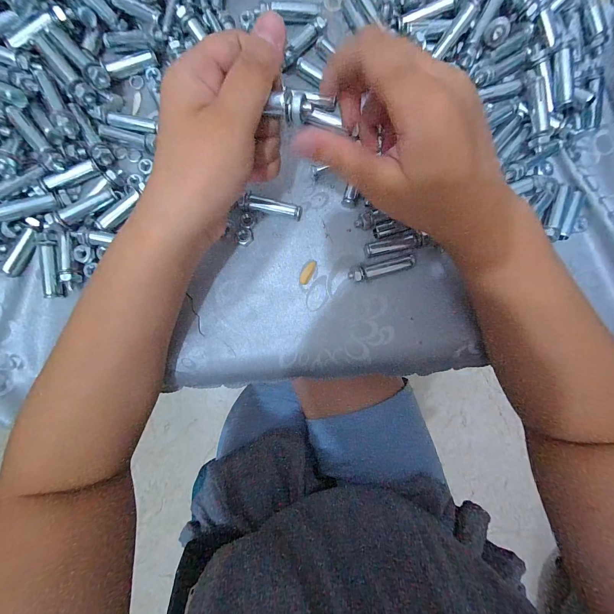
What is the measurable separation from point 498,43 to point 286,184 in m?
0.19

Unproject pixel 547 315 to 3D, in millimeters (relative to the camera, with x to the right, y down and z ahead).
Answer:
(154, 6, 186)

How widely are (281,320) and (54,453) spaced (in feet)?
0.57

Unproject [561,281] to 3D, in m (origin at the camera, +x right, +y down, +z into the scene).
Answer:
(0.168, -0.017, 0.191)

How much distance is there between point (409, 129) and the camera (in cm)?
13.6

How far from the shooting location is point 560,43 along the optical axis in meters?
0.23

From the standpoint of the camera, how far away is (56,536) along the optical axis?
7.00 inches

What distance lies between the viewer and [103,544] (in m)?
0.20

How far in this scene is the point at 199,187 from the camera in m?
0.15

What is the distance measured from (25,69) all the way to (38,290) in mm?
166

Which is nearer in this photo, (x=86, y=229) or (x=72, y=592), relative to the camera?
(x=72, y=592)

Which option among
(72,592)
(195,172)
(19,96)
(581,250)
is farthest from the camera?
(581,250)

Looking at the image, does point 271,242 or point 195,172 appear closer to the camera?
point 195,172

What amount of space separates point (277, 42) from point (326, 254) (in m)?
0.14

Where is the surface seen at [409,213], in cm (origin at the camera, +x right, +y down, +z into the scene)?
(6.1, -5.6, 17.4)

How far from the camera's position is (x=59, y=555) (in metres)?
0.18

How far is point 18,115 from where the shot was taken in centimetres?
22.0

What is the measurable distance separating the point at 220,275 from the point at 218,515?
1.153 ft

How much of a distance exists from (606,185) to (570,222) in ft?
0.15

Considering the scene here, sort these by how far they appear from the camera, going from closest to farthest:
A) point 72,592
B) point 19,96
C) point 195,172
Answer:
point 195,172 → point 72,592 → point 19,96

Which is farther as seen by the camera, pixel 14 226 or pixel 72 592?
pixel 14 226

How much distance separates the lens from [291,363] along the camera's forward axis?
0.787ft

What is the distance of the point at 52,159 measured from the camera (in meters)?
0.22
